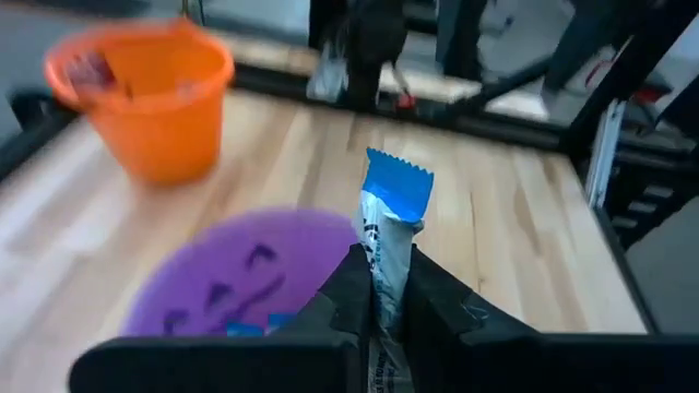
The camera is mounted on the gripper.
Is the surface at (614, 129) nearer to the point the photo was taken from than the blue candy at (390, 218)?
No.
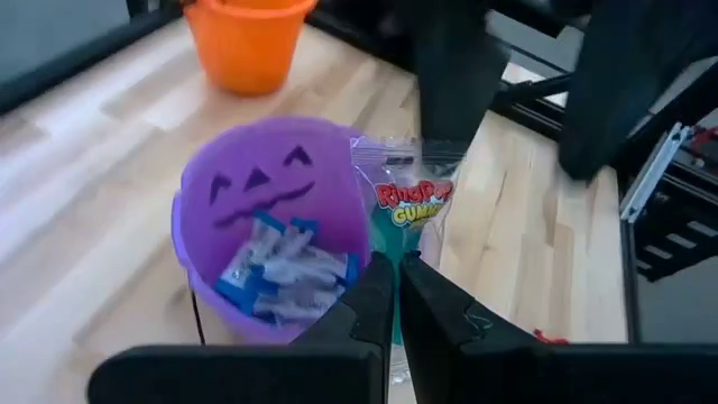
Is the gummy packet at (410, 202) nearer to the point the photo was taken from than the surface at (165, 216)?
Yes.
